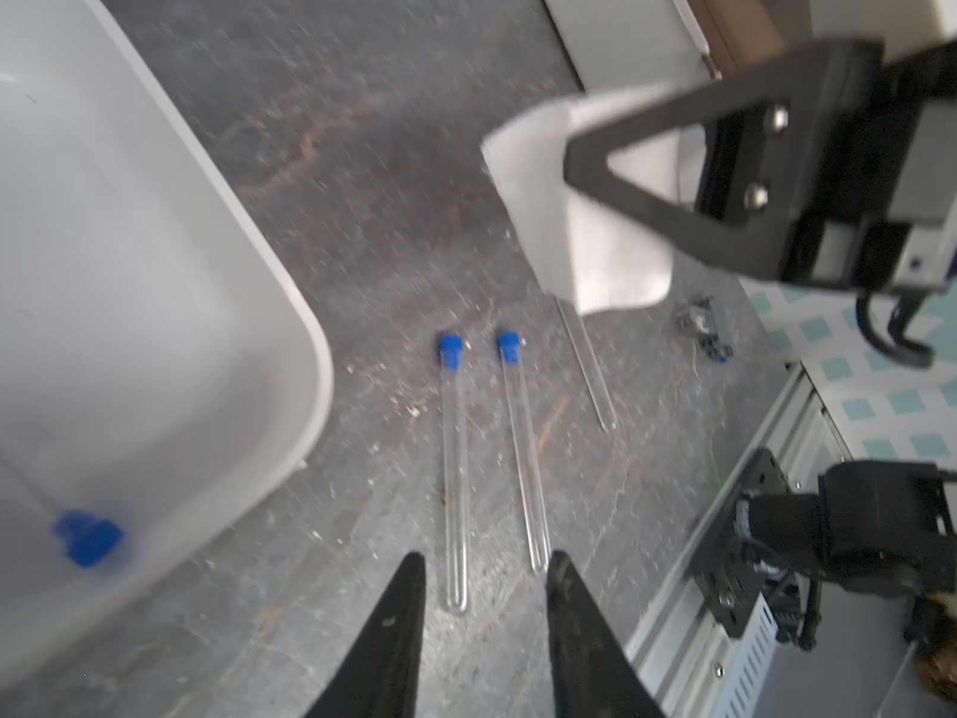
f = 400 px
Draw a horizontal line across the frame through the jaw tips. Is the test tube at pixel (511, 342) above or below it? above
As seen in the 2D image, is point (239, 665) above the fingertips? no
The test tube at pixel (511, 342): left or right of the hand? right
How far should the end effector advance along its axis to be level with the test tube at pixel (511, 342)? 21 cm
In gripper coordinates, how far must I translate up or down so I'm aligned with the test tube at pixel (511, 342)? down: 4 cm
